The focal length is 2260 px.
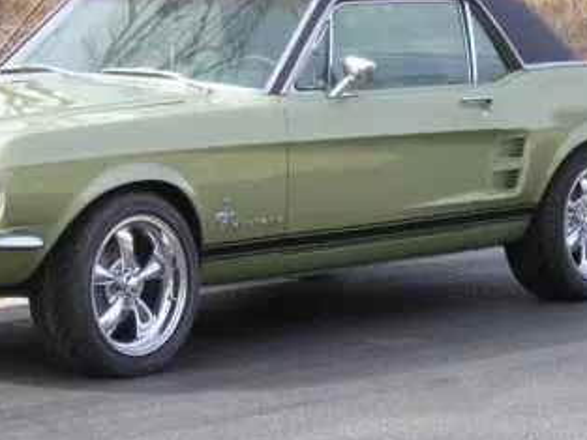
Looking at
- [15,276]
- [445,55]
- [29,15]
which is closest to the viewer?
[15,276]

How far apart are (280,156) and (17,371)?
1.33 meters

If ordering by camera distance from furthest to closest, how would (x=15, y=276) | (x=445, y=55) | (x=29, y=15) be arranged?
(x=29, y=15) > (x=445, y=55) > (x=15, y=276)

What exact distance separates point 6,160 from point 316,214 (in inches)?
62.5

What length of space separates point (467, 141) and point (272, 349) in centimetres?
135

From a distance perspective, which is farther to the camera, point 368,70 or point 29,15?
point 29,15

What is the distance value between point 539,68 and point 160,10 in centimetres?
192

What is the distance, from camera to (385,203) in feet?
30.6

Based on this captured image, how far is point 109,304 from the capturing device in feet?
27.3

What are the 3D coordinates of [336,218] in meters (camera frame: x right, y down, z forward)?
(0.17, -0.01, 9.11)

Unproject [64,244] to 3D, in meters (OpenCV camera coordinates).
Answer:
(-0.83, 0.09, 8.12)

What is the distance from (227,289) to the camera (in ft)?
35.9

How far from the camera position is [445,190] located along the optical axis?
9624 millimetres

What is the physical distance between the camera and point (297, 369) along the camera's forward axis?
8.66 metres

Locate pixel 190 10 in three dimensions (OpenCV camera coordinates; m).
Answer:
(-0.43, -0.89, 9.48)

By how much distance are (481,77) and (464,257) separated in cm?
215

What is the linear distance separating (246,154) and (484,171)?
1550 mm

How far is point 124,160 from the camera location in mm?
8228

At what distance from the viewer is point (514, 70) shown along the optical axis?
406 inches

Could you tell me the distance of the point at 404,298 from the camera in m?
10.6

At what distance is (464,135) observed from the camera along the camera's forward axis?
31.9 ft

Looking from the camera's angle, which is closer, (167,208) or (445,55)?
(167,208)
